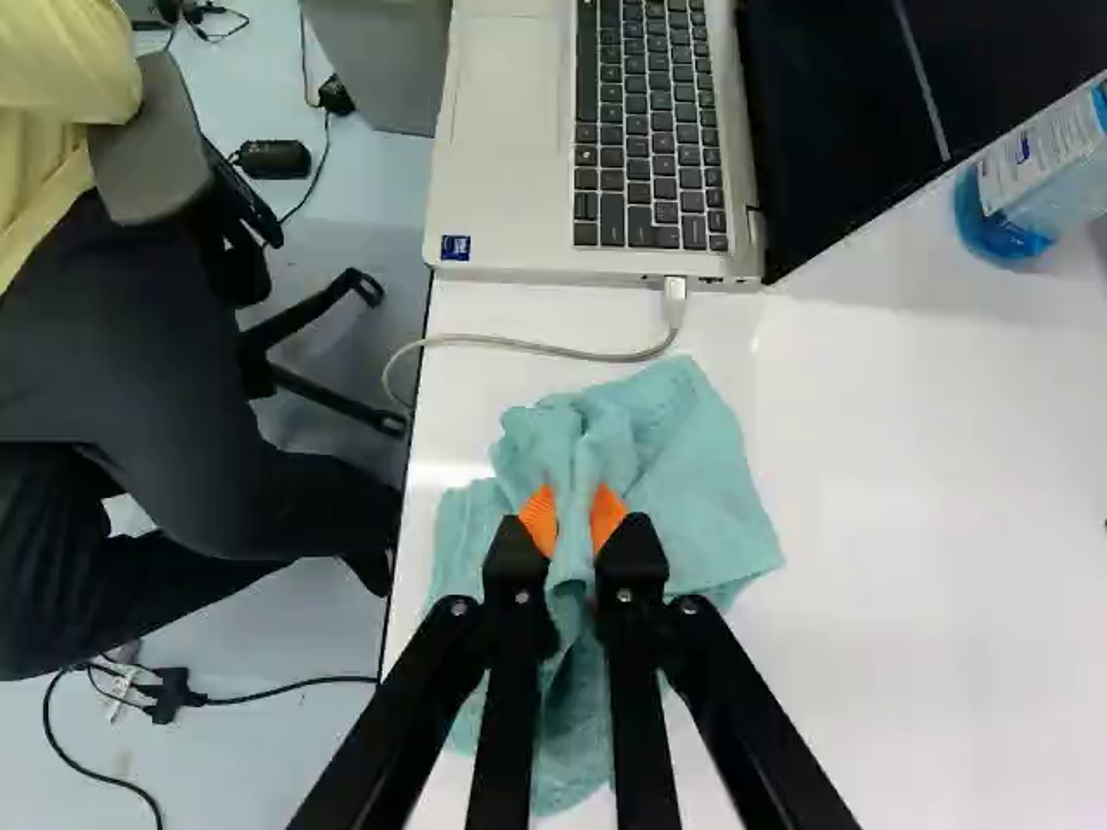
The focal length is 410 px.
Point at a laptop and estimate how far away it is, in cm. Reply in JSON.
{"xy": [594, 156], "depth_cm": 28.4}
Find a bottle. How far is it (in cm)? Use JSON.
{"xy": [1035, 185], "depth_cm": 24.7}
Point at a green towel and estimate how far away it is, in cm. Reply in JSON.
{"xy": [654, 433], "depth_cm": 21.0}
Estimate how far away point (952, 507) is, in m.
0.252
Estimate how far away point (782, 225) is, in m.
0.267
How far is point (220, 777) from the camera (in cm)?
84.2
